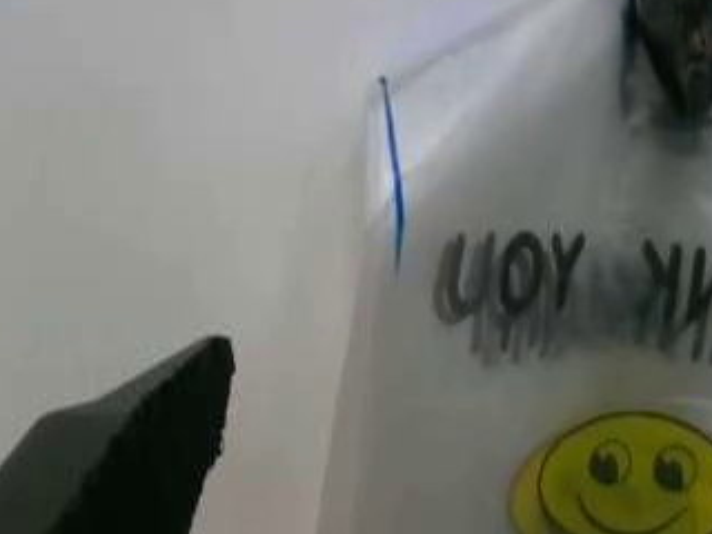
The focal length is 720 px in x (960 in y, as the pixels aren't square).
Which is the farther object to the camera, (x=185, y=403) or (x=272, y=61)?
(x=272, y=61)

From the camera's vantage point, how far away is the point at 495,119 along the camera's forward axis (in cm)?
32.4

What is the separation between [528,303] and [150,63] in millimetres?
194

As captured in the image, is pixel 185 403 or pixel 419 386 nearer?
pixel 185 403

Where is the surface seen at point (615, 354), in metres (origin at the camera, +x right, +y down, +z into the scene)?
(0.136, 0.034, 0.364)

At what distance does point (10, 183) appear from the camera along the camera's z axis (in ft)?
1.157

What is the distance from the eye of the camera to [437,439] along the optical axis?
34.2cm

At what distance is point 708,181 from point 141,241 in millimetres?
279

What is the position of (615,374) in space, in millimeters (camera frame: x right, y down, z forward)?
(137, 42, 365)

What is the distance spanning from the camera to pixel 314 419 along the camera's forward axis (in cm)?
38.6

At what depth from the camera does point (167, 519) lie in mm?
104

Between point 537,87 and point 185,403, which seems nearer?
point 185,403

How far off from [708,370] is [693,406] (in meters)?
0.016

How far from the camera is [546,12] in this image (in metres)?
0.336

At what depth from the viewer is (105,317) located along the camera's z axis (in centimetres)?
36.7

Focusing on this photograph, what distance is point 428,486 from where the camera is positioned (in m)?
0.346

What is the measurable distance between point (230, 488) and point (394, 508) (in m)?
0.097

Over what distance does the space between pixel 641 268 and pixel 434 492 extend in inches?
5.36

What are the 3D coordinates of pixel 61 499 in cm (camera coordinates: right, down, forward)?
(-3.2, 2.0, 8.4)

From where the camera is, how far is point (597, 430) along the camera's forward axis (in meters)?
0.368

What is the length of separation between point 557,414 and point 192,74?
21.8cm
